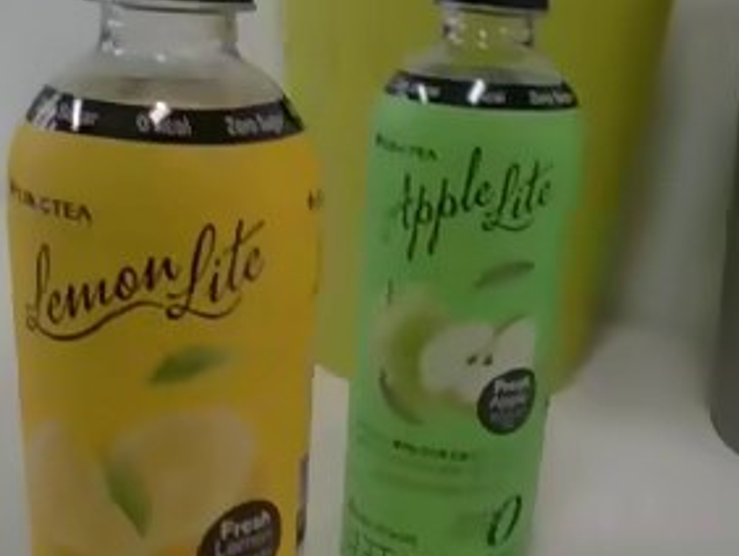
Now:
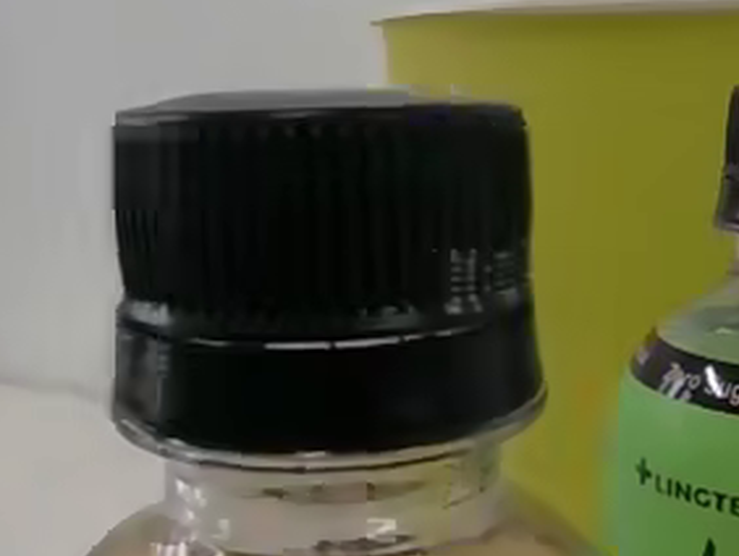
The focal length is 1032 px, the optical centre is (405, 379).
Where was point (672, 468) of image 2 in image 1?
[392, 133]
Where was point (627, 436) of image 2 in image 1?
[373, 120]
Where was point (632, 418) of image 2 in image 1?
[377, 109]
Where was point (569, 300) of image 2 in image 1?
hidden
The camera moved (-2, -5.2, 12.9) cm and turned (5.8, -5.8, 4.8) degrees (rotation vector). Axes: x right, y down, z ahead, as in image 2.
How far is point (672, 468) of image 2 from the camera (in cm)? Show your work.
In image 1: (392, 133)
Lens distortion: small
Corrected for the turn = (392, 133) rotated by (-5.8, 5.8, -4.8) degrees = (480, 238)
Disparity in y = 238 − 468 = -230 px
Pixels from centre = 238 − 379 = -141 px
Depth = (focal length × move down − pixels from centre × move ahead) ÷ disparity = (1032 × (-5.2) − (-141) × 12.9) ÷ (-230) = (-5366.4 − (-1818.9)) ÷ (-230) = -3547.5 ÷ (-230) = 15.4 cm
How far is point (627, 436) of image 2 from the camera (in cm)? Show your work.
In image 1: (373, 120)
Lens distortion: small
Corrected for the turn = (373, 120) rotated by (-5.8, 5.8, -4.8) degrees = (460, 228)
Disparity in y = 228 − 436 = -208 px
Pixels from centre = 228 − 379 = -151 px
Depth = (focal length × move down − pixels from centre × move ahead) ÷ disparity = (1032 × (-5.2) − (-151) × 12.9) ÷ (-208) = (-5366.4 − (-1947.9)) ÷ (-208) = -3418.5 ÷ (-208) = 16.4 cm
